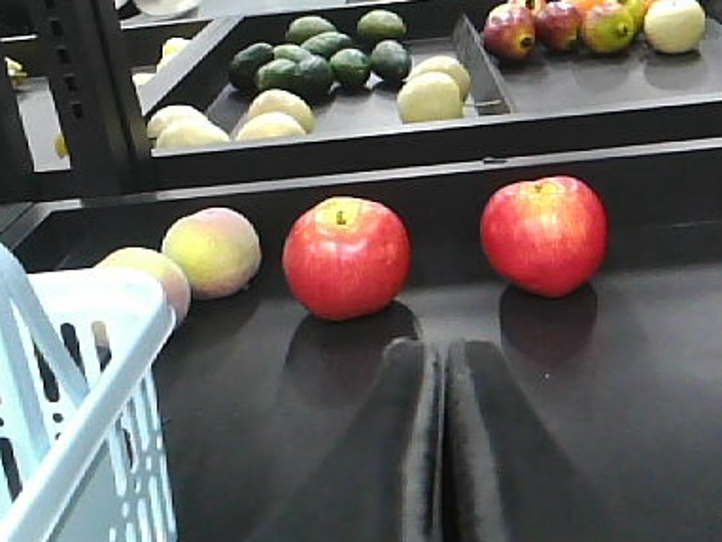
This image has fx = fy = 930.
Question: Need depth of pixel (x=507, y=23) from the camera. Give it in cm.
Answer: Looks like 132.0 cm.

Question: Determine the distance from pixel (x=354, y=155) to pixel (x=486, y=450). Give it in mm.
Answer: I'd say 829 mm.

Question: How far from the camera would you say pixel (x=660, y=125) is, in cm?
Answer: Close to 87.2 cm.

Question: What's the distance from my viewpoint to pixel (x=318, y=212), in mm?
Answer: The camera is 721 mm from pixel (x=318, y=212).

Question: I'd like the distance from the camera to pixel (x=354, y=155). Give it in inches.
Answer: The depth is 35.7 in.

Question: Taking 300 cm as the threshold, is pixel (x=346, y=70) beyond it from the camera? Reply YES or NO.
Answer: NO

